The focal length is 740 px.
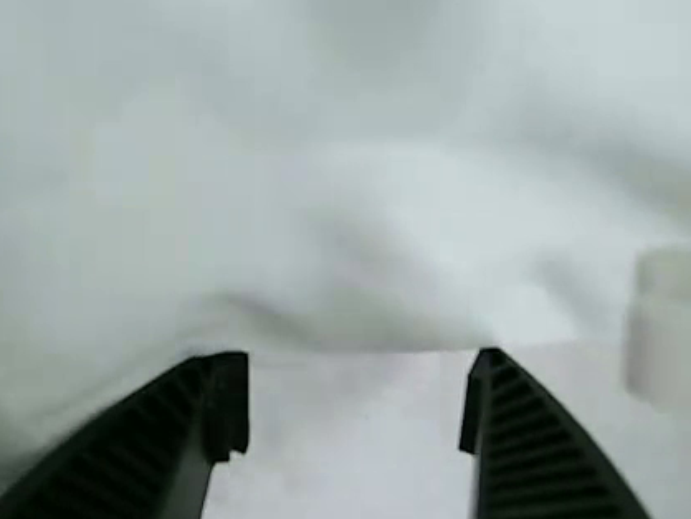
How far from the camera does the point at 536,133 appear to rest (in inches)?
4.85

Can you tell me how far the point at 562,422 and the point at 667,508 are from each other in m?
0.080

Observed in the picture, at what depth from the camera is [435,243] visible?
0.132 meters

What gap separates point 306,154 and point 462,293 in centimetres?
3.9

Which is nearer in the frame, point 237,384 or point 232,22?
point 232,22

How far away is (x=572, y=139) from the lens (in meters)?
0.124

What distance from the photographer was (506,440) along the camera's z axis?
11.2 centimetres

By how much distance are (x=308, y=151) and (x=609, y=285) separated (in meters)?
0.065

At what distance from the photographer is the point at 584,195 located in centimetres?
13.2

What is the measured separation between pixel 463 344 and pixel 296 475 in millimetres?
47

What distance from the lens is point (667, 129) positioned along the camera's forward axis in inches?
4.92

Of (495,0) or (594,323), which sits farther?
(594,323)

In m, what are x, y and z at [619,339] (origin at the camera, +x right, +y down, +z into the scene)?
(0.054, 0.016, 0.154)

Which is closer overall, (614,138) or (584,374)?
(614,138)

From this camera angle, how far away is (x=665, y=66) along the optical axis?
4.72 inches

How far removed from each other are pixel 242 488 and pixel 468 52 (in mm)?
102

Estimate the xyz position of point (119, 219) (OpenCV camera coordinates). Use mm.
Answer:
(-38, -7, 124)

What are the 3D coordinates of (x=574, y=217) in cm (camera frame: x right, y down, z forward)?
(4.0, -0.7, 13.5)

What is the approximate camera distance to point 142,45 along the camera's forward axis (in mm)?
108

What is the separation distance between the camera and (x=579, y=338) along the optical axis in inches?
6.03

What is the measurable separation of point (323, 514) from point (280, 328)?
5.2 cm
